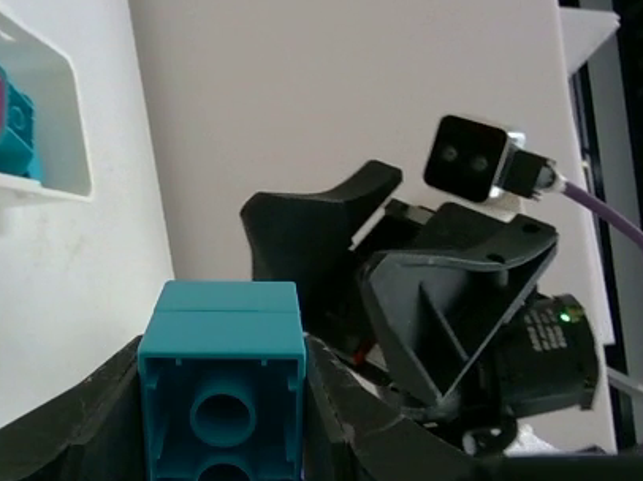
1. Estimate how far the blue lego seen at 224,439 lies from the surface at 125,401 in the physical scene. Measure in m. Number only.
0.022
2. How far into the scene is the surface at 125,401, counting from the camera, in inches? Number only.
3.9
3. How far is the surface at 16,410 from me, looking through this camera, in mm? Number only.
361
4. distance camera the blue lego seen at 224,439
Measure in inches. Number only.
4.4
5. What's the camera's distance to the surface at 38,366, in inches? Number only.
15.6
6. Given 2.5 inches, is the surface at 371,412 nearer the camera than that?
no
